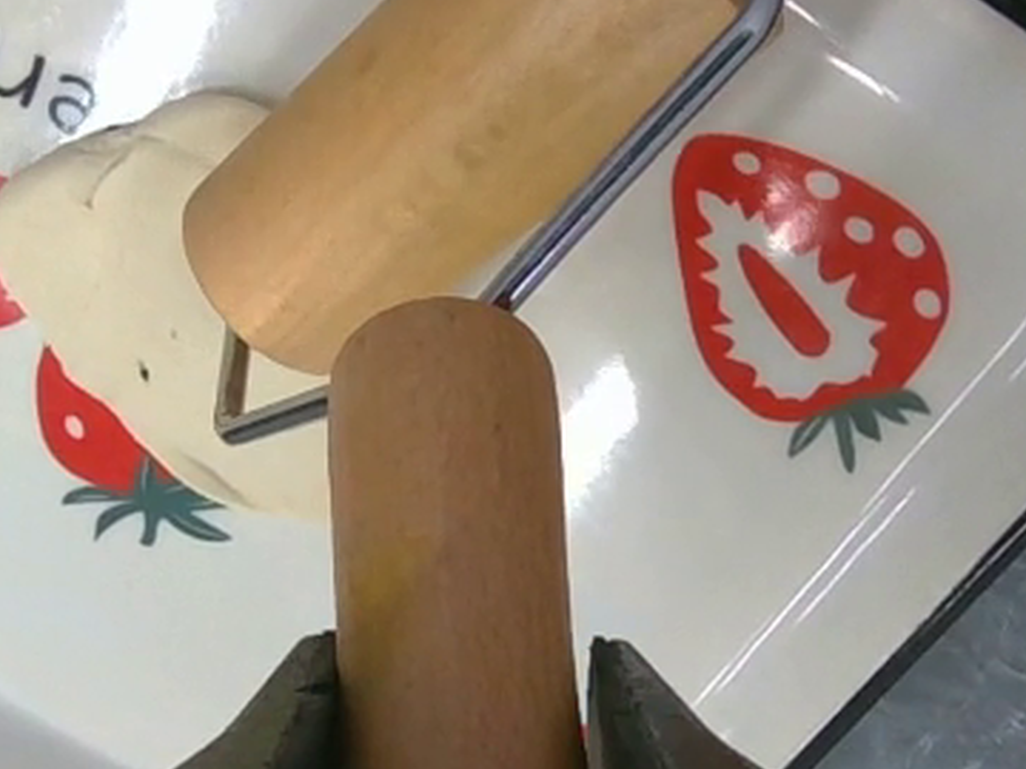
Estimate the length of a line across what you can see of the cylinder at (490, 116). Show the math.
True size ~ 3.8 cm
Edge pixels: (382, 6), (568, 195)
Size in the image = sqrt((568 - 382)**2 + (195 - 6)**2) = 265 px
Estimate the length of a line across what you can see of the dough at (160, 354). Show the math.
True size ~ 7.2 cm
Edge pixels: (117, 130), (185, 483)
Size in the image = sqrt((185 - 117)**2 + (483 - 130)**2) = 359 px
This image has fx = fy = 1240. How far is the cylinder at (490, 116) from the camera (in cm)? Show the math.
Distance from the camera = focal length * true size / size in the image = 1240 * 3.8 / 265 = 17.8 cm
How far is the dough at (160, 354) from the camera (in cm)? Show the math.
Distance from the camera = focal length * true size / size in the image = 1240 * 7.2 / 359 = 24.9 cm
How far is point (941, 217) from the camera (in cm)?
21.8
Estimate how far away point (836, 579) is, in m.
0.254
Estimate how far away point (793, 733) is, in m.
0.272
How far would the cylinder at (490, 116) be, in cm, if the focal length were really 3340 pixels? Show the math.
Distance from the camera = focal length * true size / size in the image = 3340 * 3.8 / 265 = 47.9 cm
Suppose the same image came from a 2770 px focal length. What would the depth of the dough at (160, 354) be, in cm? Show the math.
Distance from the camera = focal length * true size / size in the image = 2770 * 7.2 / 359 = 55.6 cm
